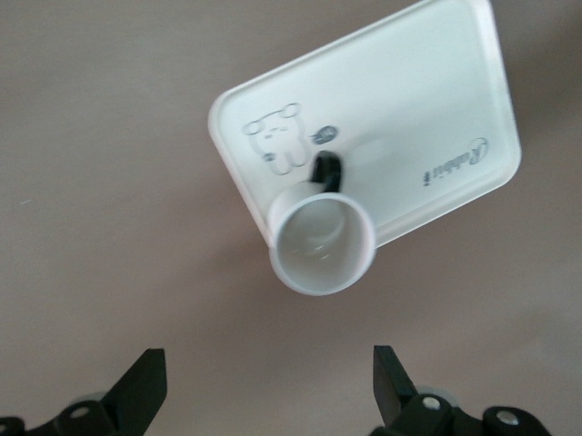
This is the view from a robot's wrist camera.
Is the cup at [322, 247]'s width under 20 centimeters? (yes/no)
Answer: yes
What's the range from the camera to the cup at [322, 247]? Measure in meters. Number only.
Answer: 0.396
